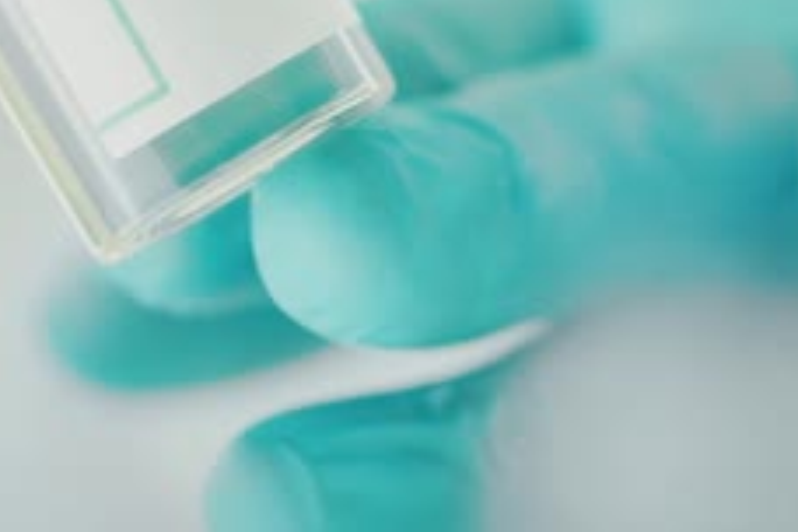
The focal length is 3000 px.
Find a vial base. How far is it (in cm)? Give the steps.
Position in the image: (239, 141)
Edge pixels: (89, 243), (376, 54)
Size in pixels = √((376 − 89)² + (243 − 54)²) = 344 px
True size ≈ 2.3 cm
Distance = focal length × true size ÷ size in pixels = 3000 × 2.3 ÷ 344 = 20.1 cm
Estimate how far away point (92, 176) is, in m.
0.198
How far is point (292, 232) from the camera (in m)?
0.206
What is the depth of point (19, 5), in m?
0.198
